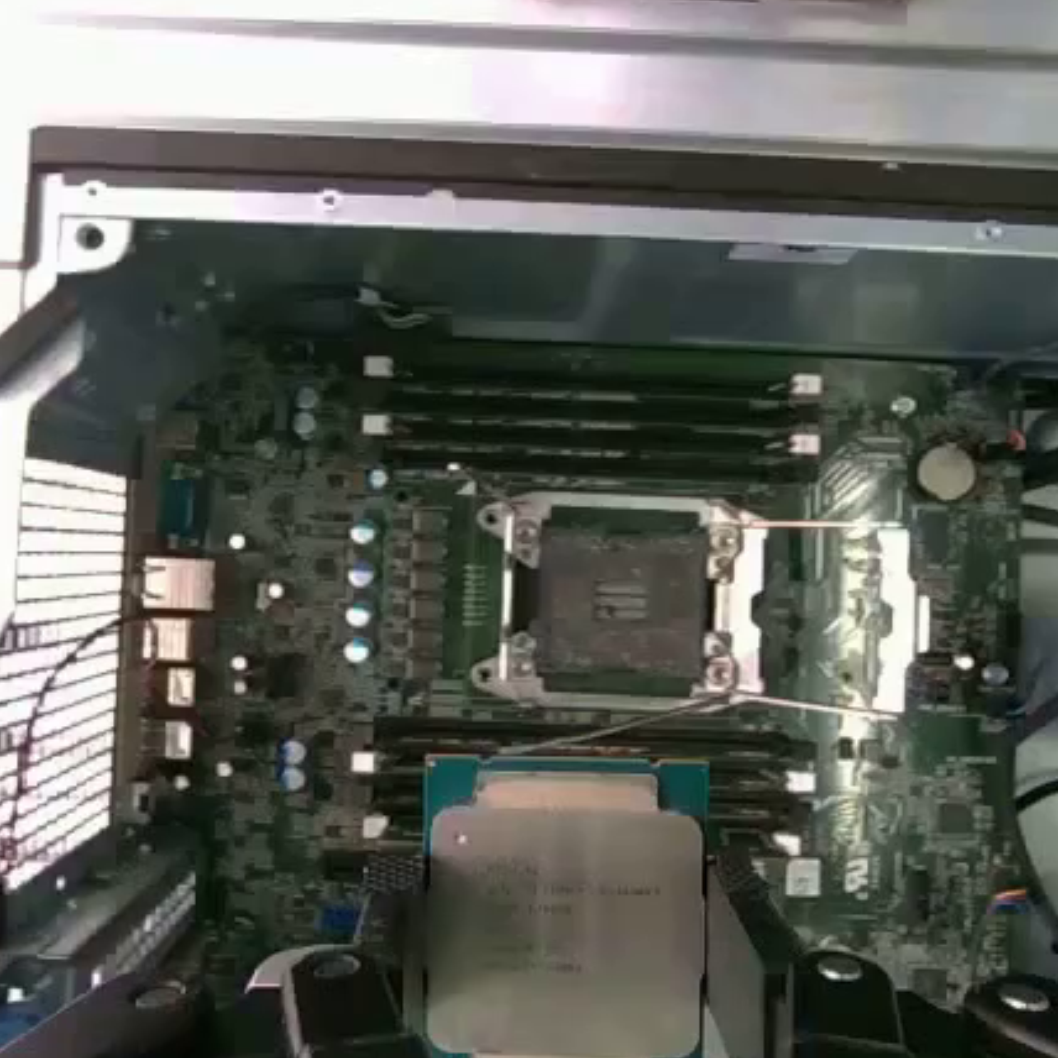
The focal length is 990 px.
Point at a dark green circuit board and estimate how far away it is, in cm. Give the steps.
Position in the image: (359, 480)
Opposite edges: (212, 656), (1012, 667)
Apparent size = sqrt((1012 - 212)^2 + (667 - 656)^2) = 800 px
Real size: about 31.7 cm
Distance = focal length * real size / apparent size = 990 * 31.7 / 800 = 39.2 cm
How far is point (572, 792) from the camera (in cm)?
15.8
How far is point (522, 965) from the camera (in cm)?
15.1
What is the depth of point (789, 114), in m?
0.41
